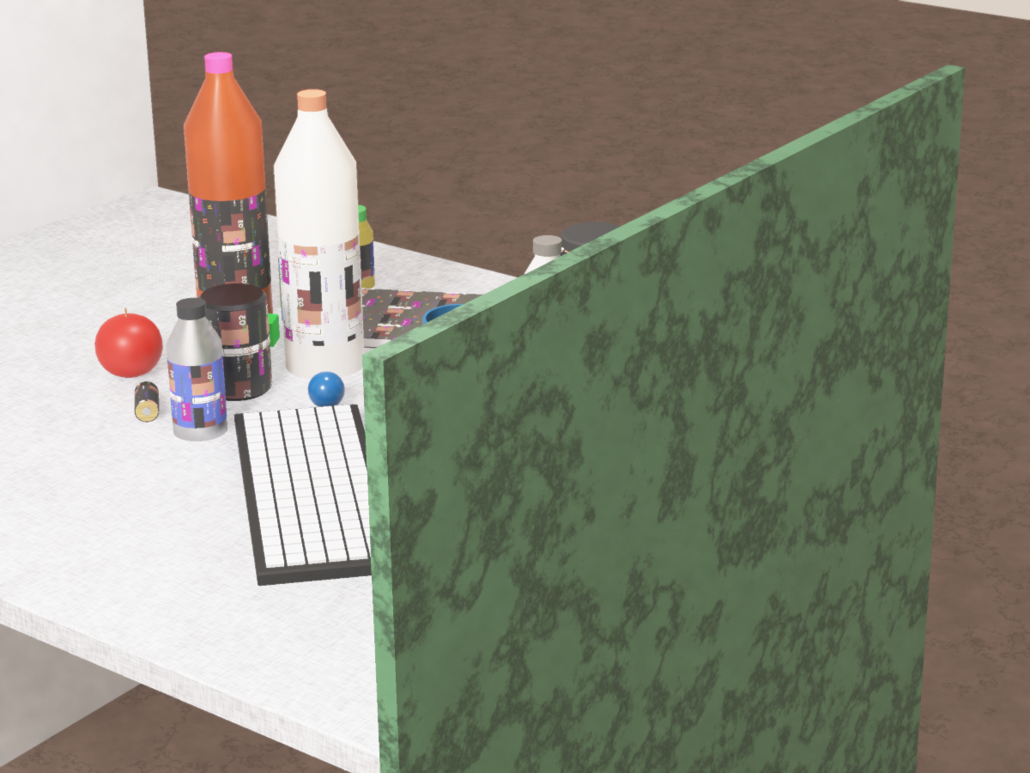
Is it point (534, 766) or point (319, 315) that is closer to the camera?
point (534, 766)

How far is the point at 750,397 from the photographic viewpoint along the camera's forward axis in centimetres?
207.8

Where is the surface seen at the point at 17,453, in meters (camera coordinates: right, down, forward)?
(-0.509, 0.068, 2.292)

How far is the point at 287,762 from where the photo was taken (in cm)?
310.3

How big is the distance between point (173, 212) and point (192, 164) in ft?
1.469

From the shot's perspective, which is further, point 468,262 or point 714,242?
point 468,262

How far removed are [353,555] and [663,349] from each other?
35.2 cm

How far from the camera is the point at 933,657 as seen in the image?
10.956 feet

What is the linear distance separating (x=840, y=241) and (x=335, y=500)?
1.792ft

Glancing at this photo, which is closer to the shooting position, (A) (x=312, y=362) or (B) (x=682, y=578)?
(B) (x=682, y=578)

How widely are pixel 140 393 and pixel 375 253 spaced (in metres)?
0.533

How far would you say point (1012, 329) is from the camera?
14.801 ft

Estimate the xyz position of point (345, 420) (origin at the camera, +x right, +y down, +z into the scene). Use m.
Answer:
(-0.175, 0.035, 2.314)

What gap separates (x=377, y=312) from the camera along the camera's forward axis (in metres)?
2.602

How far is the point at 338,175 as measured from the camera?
93.33 inches

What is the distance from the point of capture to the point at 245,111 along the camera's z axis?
2520 mm

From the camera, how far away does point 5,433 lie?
233.6 cm
